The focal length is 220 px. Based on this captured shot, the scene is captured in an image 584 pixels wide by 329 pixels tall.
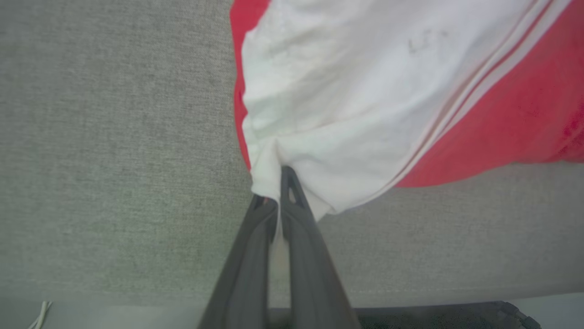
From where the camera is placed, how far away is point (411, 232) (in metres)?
0.138

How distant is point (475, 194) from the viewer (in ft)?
0.470

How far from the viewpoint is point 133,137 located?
0.390 ft

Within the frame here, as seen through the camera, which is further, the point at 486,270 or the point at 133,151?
the point at 486,270

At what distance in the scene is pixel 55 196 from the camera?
11.4 cm

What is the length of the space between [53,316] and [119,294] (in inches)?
1.58

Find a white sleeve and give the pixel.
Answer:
[347, 91]

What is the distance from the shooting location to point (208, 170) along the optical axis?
0.123 meters

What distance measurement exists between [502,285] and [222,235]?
0.199 metres

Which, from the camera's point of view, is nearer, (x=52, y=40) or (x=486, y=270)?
(x=52, y=40)

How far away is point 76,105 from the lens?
11.6 cm

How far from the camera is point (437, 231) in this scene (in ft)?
0.462

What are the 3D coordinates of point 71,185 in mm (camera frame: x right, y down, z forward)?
(-117, 15, 115)

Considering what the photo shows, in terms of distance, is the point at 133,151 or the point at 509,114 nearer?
the point at 133,151

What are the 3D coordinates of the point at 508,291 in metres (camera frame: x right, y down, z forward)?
(0.160, 0.098, 0.152)

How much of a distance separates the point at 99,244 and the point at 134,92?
0.085 metres

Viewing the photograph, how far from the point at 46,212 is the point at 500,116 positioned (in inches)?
10.82

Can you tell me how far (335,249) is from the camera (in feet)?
0.434
